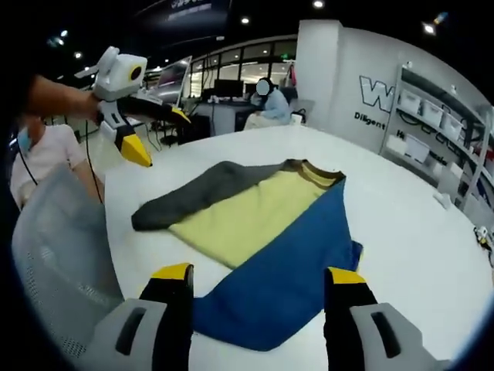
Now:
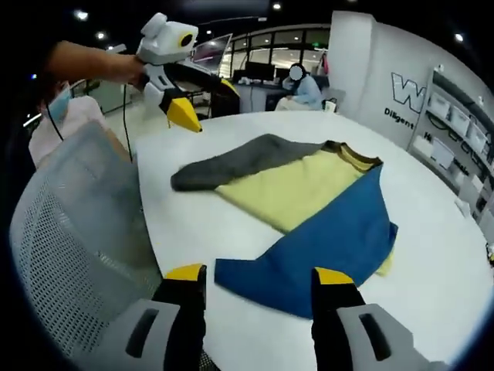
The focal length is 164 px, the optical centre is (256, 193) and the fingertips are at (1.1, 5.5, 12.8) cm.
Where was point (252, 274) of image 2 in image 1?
[203, 311]
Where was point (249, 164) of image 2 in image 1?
[201, 198]
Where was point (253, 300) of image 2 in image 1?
[208, 335]
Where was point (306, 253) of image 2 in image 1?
[256, 287]
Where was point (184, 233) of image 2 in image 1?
[144, 272]
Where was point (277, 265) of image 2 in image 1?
[226, 302]
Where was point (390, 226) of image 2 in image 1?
[353, 247]
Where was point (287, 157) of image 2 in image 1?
[242, 185]
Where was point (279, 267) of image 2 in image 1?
[229, 304]
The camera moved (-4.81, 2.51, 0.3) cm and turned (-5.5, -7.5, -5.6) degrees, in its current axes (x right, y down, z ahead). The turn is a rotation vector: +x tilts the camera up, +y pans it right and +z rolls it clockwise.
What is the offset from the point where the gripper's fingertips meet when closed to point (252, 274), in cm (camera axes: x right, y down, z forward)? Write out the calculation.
Same point in image 1: (203, 311)
Lens distortion: too large to triangulate
Depth by eye ≈ 15.6 cm
Right of the camera ≈ -0.4 cm
Down from the camera ≈ 8.5 cm
Offset = (right, down, depth) - fingertips = (-0.4, 8.5, 15.6) - (1.1, 5.5, 12.8) = (-1.5, 3.0, 2.8) cm
Between the fingers? no
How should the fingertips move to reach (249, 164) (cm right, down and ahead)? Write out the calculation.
Same point in image 1: (201, 198)
Lens distortion: too large to triangulate
Depth by eye ≈ 30.1 cm
Right of the camera = (x - centre x) * depth / focal length = (249 - 256) * 30.1 / 164 = -1.3 cm
Down from the camera = (y - centre y) * depth / focal length = (164 - 193) * 30.1 / 164 = -5.3 cm
Offset = (right, down, depth) - fingertips = (-1.3, -5.3, 30.1) - (1.1, 5.5, 12.8) = (-2.4, -10.8, 17.3) cm
Between the fingers? no
